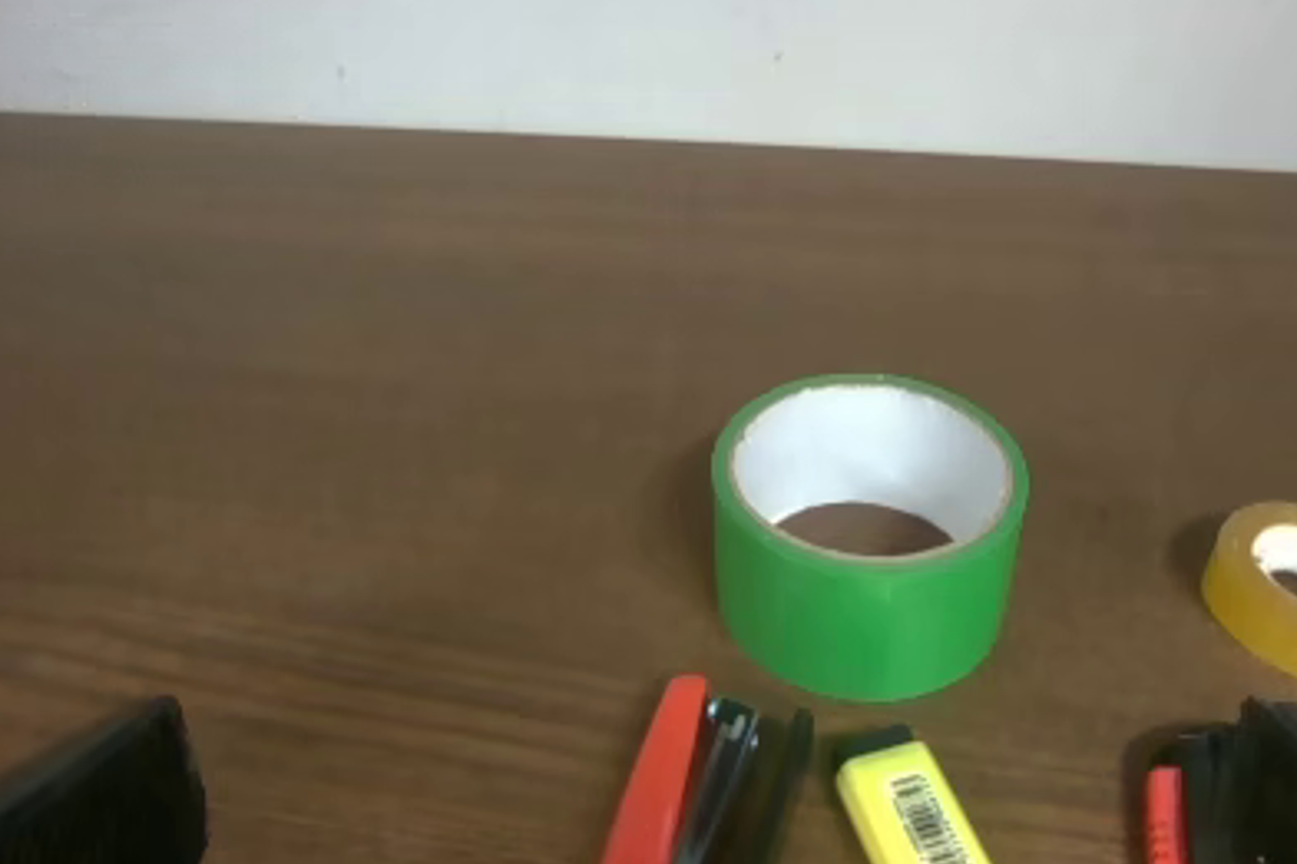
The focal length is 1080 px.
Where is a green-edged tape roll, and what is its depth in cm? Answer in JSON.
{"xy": [868, 627], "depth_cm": 28.0}
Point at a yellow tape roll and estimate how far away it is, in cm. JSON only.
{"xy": [1285, 544], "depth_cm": 32.4}
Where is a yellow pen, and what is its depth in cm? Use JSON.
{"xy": [924, 842], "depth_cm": 24.5}
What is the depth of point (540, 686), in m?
0.304
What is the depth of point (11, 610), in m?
0.330
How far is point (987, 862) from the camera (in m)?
0.240
